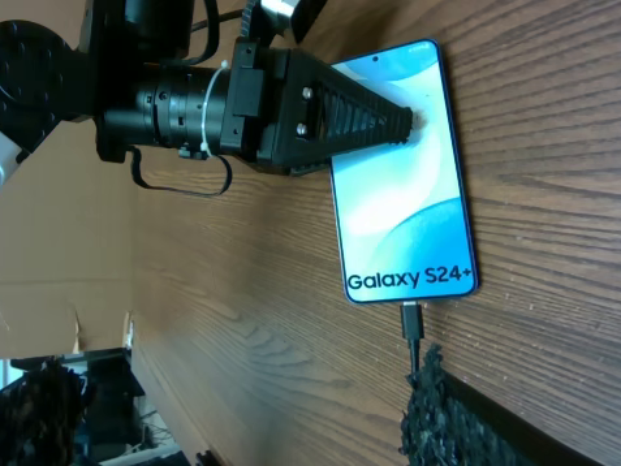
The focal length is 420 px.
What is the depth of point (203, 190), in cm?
58.0
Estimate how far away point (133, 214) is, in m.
0.880
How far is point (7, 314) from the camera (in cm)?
77.1
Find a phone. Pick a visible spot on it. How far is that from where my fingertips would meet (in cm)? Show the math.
Where the fingertips would meet: pixel (248, 385), depth: about 9.5 cm
Phone: pixel (406, 251), depth: about 25.8 cm
Ahead = object depth - fingertip depth = 25.8 - 9.5 = 16.3 cm
Right of the fingertips: about 9.7 cm
Down from the fingertips: about -2.1 cm
Total distance = sqrt(ahead^2 + right^2 + down^2) = sqrt(16.3^2 + 9.7^2 + (-2.1)^2) = 19.1 cm
